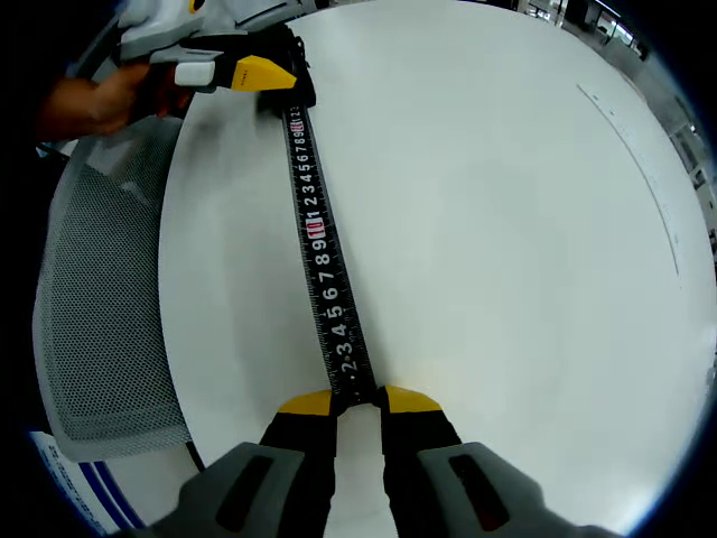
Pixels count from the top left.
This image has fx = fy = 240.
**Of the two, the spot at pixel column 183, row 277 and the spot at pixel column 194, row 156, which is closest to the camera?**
The spot at pixel column 183, row 277 is closest.

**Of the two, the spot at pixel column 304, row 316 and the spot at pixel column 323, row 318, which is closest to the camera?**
The spot at pixel column 323, row 318 is closest.

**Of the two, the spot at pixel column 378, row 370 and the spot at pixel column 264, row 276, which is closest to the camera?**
The spot at pixel column 378, row 370 is closest.

